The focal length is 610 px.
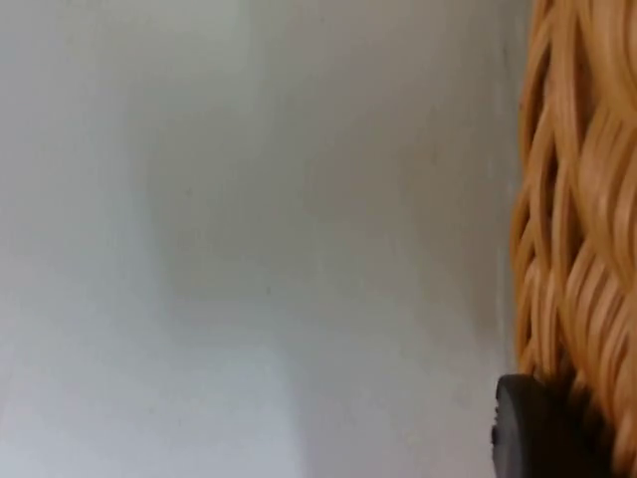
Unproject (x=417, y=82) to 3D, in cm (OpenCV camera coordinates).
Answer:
(2.0, -3.5, 12.8)

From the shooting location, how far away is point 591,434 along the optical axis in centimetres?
9.7

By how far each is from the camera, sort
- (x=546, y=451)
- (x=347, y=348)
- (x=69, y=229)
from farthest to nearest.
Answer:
(x=347, y=348)
(x=69, y=229)
(x=546, y=451)

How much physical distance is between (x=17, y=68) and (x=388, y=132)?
0.232 feet

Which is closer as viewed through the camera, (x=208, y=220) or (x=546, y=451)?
(x=546, y=451)

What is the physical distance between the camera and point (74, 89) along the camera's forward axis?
0.111 meters

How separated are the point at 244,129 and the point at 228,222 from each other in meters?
0.019

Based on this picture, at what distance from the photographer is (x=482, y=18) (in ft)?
0.421

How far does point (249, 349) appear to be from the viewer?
133 millimetres

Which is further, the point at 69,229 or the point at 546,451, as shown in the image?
the point at 69,229

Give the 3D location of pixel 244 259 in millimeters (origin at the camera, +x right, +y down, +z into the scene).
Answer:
(-16, 2, 128)

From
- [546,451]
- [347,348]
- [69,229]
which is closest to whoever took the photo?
[546,451]

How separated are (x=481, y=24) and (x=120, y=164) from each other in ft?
0.259

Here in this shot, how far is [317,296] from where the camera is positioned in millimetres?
134

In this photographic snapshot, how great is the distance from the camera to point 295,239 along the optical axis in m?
0.130

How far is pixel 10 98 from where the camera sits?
0.349 feet

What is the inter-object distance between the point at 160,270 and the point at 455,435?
8.4 cm

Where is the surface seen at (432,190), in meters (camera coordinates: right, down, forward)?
(0.024, -0.013, 0.135)

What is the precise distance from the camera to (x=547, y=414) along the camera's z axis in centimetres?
9.9

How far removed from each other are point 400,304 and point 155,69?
0.237ft

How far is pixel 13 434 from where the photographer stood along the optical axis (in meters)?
0.124
